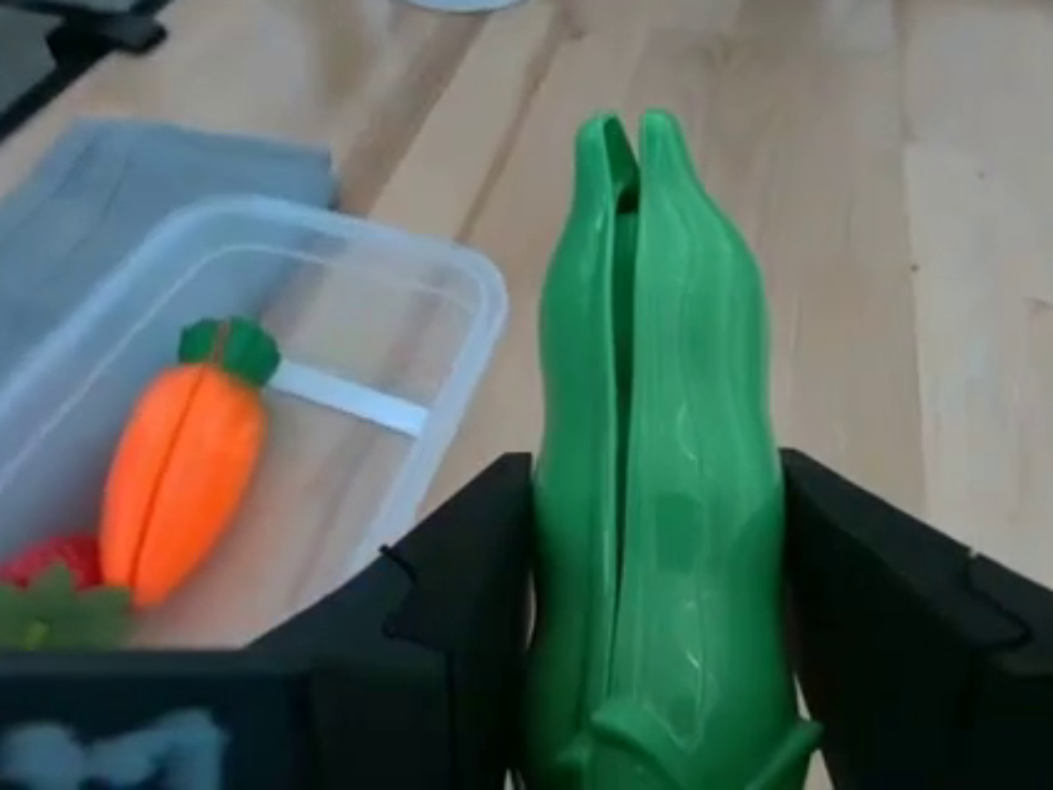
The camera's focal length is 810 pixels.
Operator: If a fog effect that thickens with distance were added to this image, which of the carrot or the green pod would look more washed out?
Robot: the carrot
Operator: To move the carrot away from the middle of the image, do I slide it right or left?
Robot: left
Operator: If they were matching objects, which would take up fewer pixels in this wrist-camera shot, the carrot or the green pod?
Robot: the carrot
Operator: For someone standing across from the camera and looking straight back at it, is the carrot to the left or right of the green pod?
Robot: right
